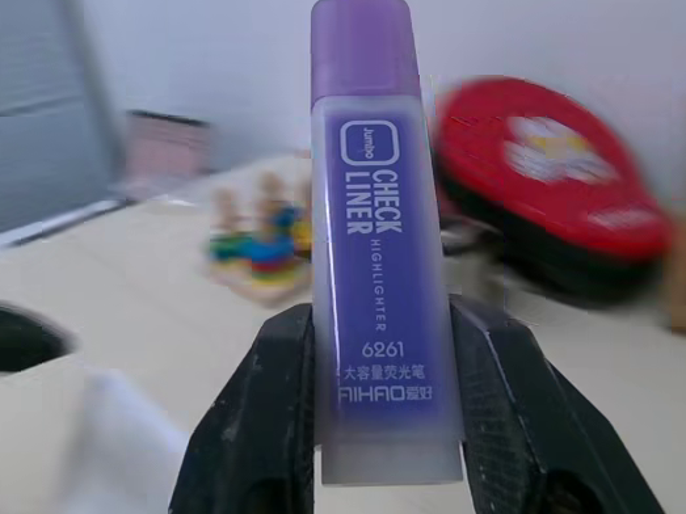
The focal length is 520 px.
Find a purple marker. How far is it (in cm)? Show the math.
Position in the image: (378, 264)
Opposite edges: (313, 238), (439, 235)
Span in the image = sqrt((439 - 313)^2 + (238 - 235)^2) = 126 px
True span: about 2.4 cm
Depth = focal length * true span / span in the image = 520 * 2.4 / 126 = 9.9 cm
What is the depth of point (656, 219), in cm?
45.2
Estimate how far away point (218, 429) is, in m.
0.065
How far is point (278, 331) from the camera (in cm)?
8.3
